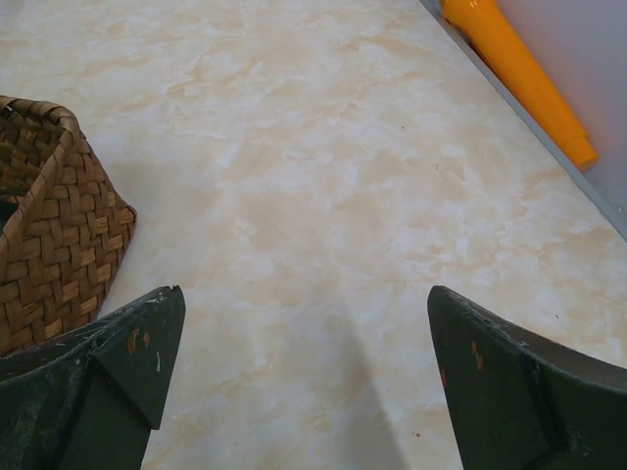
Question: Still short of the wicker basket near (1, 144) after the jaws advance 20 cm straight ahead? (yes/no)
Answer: no

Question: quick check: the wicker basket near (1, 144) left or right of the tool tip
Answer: Should be left.

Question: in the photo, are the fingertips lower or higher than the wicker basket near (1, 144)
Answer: In the photo, the fingertips appear lower than the wicker basket near (1, 144).

